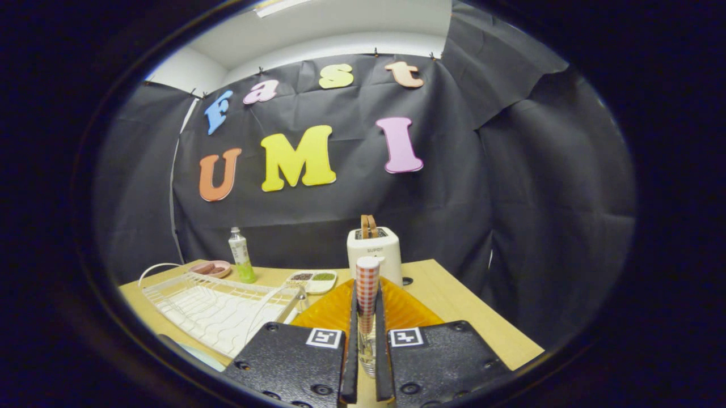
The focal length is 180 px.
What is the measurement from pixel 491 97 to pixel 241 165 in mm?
1214

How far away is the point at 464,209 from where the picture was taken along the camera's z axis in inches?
29.18

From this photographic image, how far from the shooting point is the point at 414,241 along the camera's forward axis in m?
0.74

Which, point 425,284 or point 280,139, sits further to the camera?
point 280,139

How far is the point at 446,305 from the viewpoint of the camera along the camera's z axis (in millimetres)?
305

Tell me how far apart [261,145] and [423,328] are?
0.94 meters

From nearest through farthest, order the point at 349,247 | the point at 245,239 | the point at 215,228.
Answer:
the point at 349,247 < the point at 245,239 < the point at 215,228

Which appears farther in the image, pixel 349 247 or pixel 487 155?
pixel 487 155

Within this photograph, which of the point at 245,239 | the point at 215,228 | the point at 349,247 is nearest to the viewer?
the point at 349,247

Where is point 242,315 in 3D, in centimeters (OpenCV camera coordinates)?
(-27.9, 27.2, 25.5)

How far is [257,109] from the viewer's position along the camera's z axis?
71.6 centimetres

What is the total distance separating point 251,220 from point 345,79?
3.150 ft

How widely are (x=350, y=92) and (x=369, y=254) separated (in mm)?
880

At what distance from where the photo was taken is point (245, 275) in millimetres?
467

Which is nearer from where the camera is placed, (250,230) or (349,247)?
(349,247)

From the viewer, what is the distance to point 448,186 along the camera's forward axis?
0.75 meters

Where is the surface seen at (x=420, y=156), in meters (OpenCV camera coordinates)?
(0.224, -0.260, 0.744)

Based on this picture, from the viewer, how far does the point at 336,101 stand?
741 mm

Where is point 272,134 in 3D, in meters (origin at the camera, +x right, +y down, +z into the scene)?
(-0.461, -0.413, 0.720)

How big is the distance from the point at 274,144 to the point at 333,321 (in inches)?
34.27

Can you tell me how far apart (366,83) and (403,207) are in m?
0.78

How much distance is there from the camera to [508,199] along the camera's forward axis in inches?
23.25

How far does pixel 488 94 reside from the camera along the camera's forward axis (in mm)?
509
